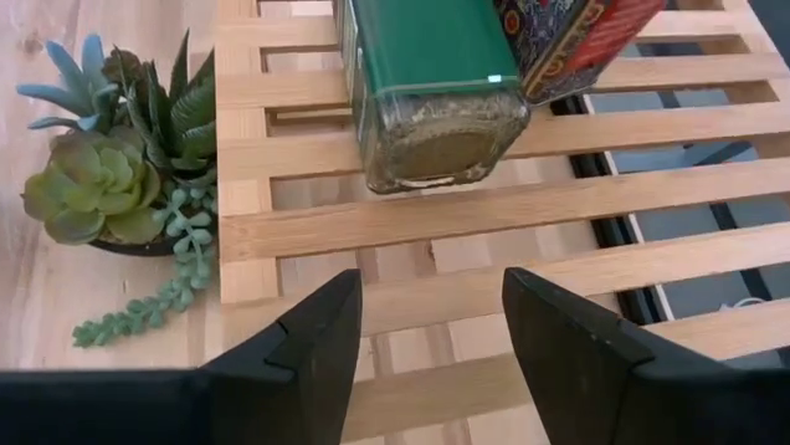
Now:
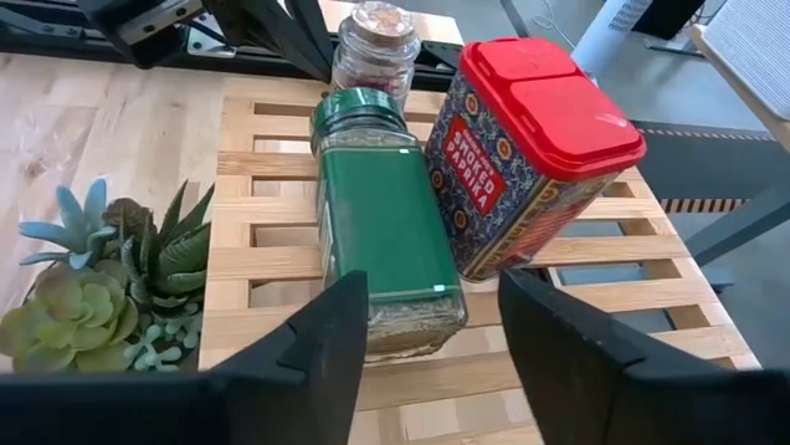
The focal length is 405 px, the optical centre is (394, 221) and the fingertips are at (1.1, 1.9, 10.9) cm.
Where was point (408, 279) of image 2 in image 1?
[456, 68]
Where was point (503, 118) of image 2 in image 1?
out of view
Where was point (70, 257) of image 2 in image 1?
[78, 122]
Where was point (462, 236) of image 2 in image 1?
[515, 44]
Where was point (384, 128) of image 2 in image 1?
out of view
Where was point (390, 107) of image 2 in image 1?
out of view
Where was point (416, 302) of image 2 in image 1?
[466, 97]
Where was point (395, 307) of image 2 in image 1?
[440, 104]
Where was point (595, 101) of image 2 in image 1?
out of view
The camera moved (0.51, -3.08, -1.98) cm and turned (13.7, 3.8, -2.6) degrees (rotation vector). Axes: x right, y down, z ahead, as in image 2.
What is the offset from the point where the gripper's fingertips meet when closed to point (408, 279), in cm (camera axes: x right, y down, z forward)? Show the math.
Match in image 1: (456, 68)
Lens distortion: small
With the camera's turn undone = (456, 68) rotated by (-13.7, -3.8, 2.6) degrees = (430, 174)
Shift in y = 174 − 279 = -105 px
Pixels from centre = 174 − 221 = -47 px
Depth = (focal length × move down − pixels from centre × move ahead) / shift = (405 × (-3.08) − (-47) × (-1.98)) / (-105) = (-1247.4 − 93.06) / (-105) = -1340.46 / (-105) = 12.8 cm
Right of the camera = (x − centre x) × depth / focal length = (408 − 394) × 12.8 / 405 = 0.4 cm
Down from the camera = (y − centre y) × depth / focal length = (279 − 221) × 12.8 / 405 = 1.8 cm
From the fingertips = (right, down, depth) − fingertips = (0.4, 1.8, 12.8) − (1.1, 1.9, 10.9) = (-0.7, -0.1, 1.9) cm
Between the fingers? no
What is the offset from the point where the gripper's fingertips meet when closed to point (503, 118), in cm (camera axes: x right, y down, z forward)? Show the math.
Match in image 1: out of view, so can't triangulate
Estimated depth ≈ 13.9 cm
Right of the camera = (x − centre x) × depth / focal length = (503 − 394) × 13.9 / 405 = 3.7 cm
Down from the camera = (y − centre y) × depth / focal length = (118 − 221) × 13.9 / 405 = -3.5 cm
From the fingertips = (right, down, depth) − fingertips = (3.7, -3.5, 13.9) − (1.1, 1.9, 10.9) = (2.6, -5.4, 3.0) cm
Between the fingers? no
